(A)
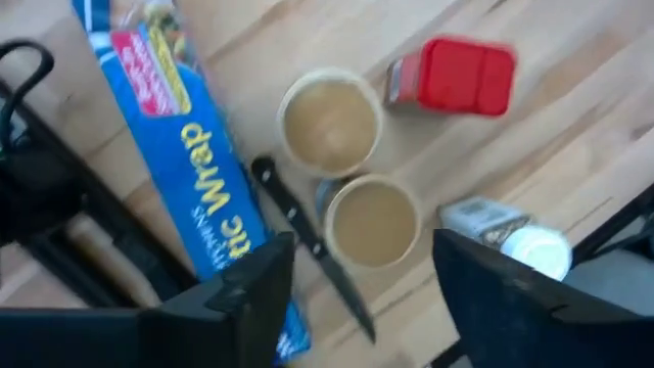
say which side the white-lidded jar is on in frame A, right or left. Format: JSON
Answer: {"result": "right"}
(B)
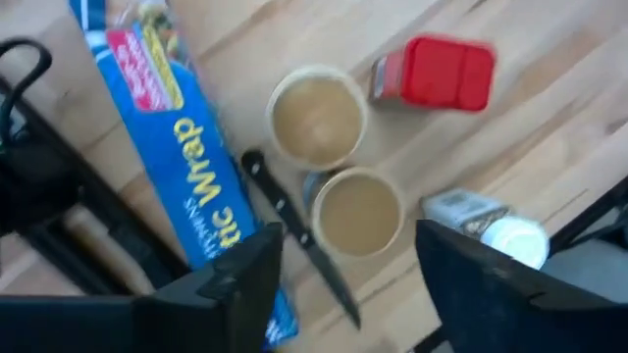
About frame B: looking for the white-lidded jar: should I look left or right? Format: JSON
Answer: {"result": "right"}
